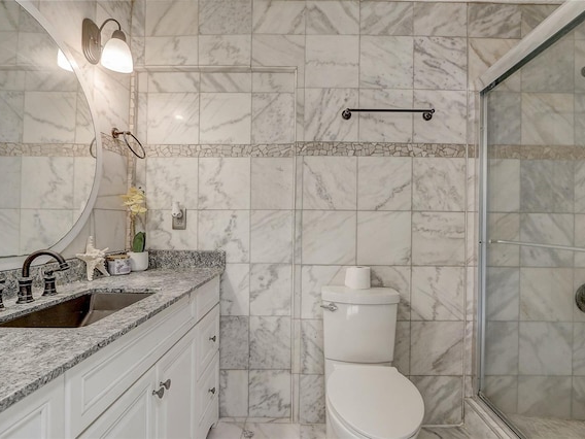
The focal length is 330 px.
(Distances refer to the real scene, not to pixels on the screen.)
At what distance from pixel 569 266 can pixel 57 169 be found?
86.3 inches

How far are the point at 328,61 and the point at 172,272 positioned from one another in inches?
58.6

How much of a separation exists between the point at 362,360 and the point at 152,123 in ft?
5.92

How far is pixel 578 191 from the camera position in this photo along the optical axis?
49.8 inches

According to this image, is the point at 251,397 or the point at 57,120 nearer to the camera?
the point at 57,120

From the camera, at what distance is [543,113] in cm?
144

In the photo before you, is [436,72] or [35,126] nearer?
[35,126]

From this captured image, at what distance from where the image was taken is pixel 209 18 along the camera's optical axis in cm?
195

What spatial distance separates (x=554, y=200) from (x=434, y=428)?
1.40 meters

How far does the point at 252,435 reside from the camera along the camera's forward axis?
5.85 ft

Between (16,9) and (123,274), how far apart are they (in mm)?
1175

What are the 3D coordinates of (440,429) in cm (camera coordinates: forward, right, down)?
(185, 85, 120)

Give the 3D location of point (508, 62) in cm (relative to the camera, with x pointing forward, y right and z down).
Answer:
(159, 107, -78)

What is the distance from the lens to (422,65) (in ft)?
6.22

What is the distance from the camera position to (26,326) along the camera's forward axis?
3.51ft

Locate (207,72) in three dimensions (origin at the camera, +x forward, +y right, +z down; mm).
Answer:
(2003, -511, -888)

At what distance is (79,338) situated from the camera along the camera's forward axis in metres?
0.80

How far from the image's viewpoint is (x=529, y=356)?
1.52 m

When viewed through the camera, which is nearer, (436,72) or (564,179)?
(564,179)

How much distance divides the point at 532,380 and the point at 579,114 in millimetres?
1189

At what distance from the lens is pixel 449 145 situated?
1892mm
